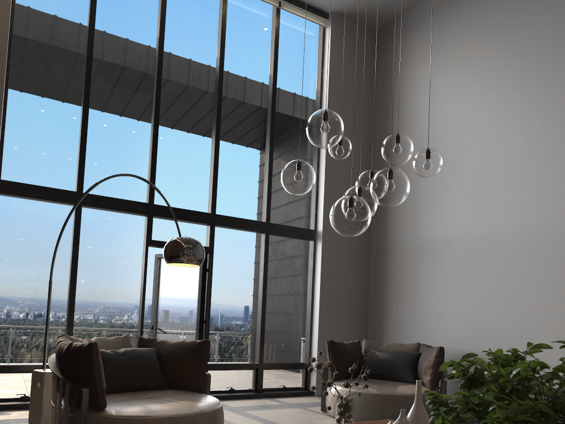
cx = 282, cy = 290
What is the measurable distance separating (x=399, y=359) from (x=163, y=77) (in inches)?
189

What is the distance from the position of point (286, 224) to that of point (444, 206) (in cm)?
230

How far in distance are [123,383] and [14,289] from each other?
90.2 inches

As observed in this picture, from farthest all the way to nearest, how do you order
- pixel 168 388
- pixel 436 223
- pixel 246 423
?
pixel 436 223, pixel 246 423, pixel 168 388

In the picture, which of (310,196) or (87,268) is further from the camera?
(310,196)

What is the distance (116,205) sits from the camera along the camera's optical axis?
5.99 m

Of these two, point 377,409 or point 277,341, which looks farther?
point 277,341

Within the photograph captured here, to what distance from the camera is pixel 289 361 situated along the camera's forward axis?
7.32 metres

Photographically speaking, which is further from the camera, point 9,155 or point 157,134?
point 157,134

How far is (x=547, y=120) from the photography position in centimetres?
538

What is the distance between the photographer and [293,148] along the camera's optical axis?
24.4 ft

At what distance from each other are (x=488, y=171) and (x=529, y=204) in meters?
0.75

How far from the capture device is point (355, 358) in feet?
20.2

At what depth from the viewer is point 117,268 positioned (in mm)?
6074

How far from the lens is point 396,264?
727cm

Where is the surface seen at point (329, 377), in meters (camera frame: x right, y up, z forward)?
(0.59, -1.11, 6.15)

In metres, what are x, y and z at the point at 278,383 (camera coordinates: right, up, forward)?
(-0.06, -1.38, 7.18)

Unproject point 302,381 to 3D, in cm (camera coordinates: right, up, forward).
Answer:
(30, -138, 739)

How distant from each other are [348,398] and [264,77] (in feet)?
18.8

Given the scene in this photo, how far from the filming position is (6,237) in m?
5.47

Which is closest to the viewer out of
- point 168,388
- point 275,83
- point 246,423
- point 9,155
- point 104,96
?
point 168,388

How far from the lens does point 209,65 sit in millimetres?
6789

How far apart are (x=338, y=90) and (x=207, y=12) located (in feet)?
7.31
